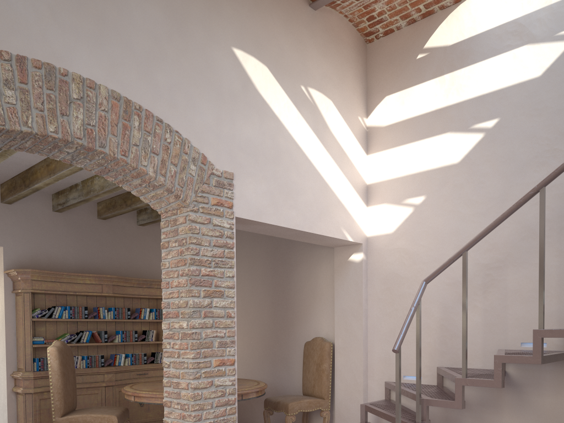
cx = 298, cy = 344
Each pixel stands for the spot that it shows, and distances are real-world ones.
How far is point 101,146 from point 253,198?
132 cm

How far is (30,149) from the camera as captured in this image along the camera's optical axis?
3.16 meters

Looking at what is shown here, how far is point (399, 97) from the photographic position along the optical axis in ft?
16.7

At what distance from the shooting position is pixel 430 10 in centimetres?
480

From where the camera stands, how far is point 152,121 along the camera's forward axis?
3435mm

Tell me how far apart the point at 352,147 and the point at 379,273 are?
133 centimetres

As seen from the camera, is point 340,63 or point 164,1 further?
point 340,63

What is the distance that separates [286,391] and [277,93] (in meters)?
3.38

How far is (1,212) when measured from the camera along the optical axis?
5375mm

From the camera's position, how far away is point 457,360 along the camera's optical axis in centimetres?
477

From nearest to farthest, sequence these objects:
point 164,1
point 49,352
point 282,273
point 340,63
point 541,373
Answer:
1. point 164,1
2. point 541,373
3. point 49,352
4. point 340,63
5. point 282,273

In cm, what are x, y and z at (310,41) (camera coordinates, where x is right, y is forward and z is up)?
(11, 467, 284)

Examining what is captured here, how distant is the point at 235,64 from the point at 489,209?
8.24ft

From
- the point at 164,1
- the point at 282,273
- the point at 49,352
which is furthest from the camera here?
the point at 282,273

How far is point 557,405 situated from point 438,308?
4.50 ft

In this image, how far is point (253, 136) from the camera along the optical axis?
4.15 meters

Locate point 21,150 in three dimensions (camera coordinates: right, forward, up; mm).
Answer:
(-1750, 3146, 1227)

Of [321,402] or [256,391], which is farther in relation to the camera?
[321,402]

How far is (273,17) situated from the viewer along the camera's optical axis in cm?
430

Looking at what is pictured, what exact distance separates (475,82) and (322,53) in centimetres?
146

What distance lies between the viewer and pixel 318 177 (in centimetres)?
478

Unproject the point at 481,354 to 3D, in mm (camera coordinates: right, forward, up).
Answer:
(1684, 4615, -93)

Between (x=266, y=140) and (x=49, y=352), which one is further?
(x=49, y=352)
